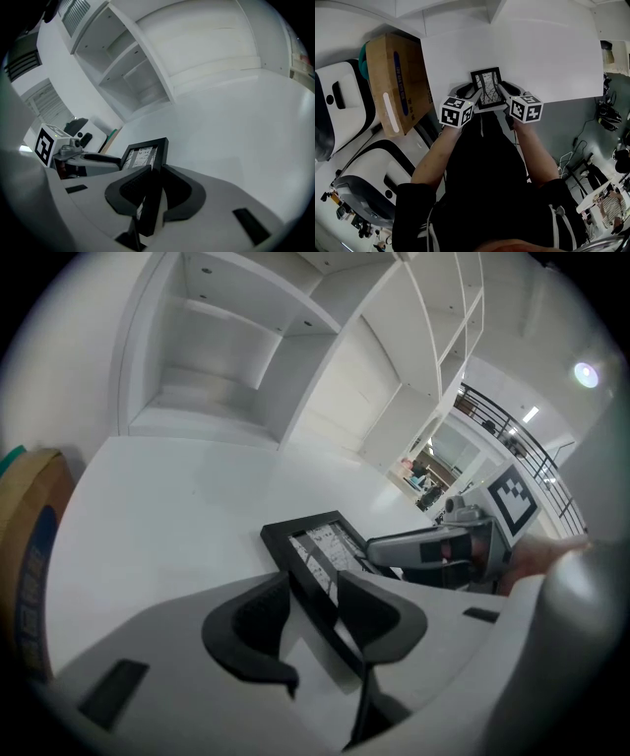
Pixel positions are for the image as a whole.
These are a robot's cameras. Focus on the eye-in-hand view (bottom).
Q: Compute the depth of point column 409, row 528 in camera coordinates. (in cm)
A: 37.1 centimeters
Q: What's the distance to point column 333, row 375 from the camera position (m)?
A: 0.460 meters
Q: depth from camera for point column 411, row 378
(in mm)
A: 542 millimeters
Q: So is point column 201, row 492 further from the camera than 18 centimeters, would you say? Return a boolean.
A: false
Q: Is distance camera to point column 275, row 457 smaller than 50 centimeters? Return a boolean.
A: true
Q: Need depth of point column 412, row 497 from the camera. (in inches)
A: 47.2 inches
